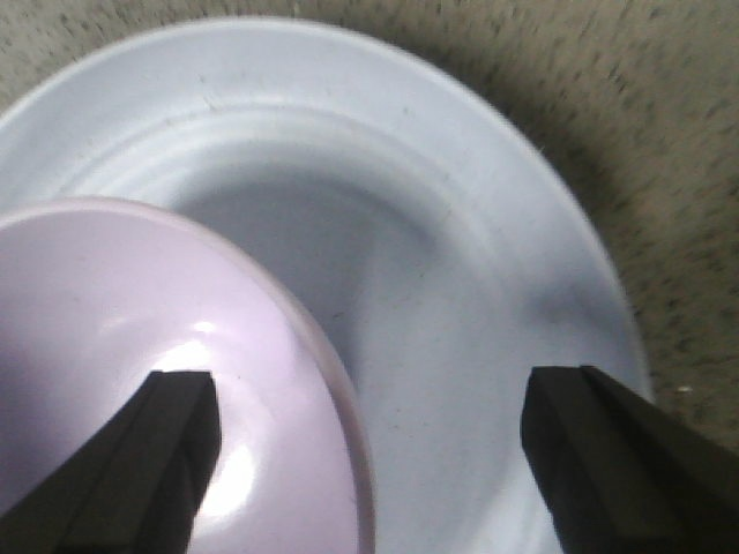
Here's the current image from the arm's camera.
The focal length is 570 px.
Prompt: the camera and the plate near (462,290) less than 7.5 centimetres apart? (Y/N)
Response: N

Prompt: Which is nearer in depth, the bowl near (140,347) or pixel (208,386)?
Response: Pixel (208,386)

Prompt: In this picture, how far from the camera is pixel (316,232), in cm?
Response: 18.0 centimetres

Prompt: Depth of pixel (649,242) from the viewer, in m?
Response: 0.167 metres

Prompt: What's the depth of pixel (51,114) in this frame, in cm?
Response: 18.0 centimetres

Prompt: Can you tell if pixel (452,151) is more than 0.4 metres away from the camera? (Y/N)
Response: N

